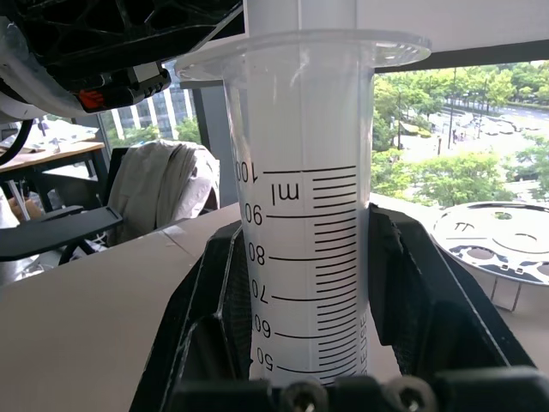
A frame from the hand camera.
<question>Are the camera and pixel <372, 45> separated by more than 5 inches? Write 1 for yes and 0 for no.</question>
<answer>0</answer>
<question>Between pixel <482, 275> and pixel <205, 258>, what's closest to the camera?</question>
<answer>pixel <205, 258></answer>
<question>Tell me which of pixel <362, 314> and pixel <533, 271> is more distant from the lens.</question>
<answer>pixel <533, 271></answer>
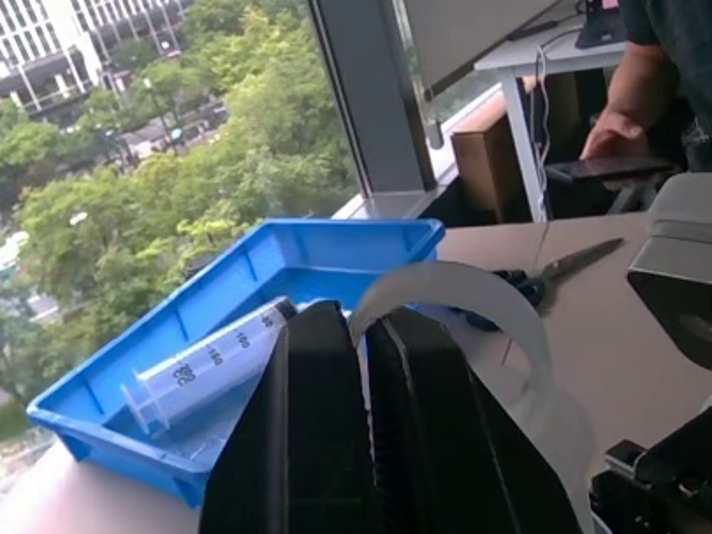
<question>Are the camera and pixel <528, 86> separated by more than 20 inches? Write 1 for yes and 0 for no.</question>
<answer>1</answer>
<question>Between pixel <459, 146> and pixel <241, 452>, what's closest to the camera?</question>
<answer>pixel <241, 452></answer>
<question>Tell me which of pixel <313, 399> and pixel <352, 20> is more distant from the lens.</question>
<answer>pixel <352, 20></answer>
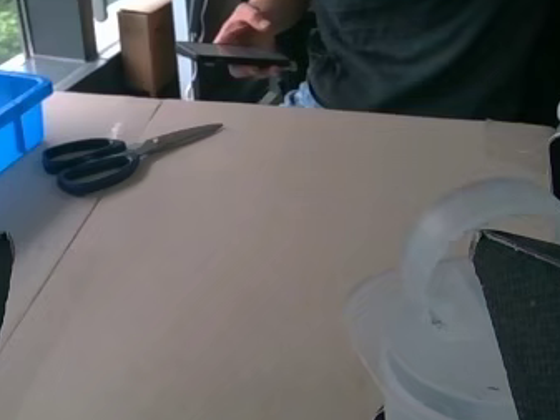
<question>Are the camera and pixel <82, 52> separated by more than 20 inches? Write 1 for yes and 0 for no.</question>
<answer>1</answer>
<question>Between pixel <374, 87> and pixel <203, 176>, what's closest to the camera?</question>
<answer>pixel <203, 176></answer>
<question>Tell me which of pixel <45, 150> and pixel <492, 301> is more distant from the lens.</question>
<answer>pixel <45, 150></answer>
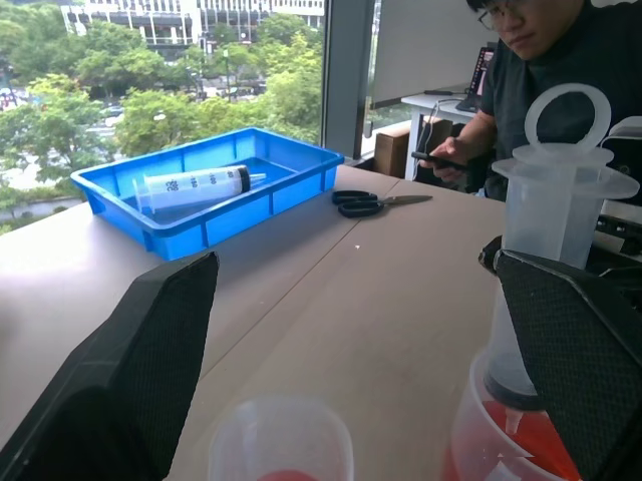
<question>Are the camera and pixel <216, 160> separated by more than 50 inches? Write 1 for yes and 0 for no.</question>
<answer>0</answer>
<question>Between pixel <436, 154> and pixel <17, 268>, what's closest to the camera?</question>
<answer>pixel <17, 268></answer>
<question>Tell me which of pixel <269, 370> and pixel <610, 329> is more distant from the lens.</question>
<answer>pixel <269, 370></answer>
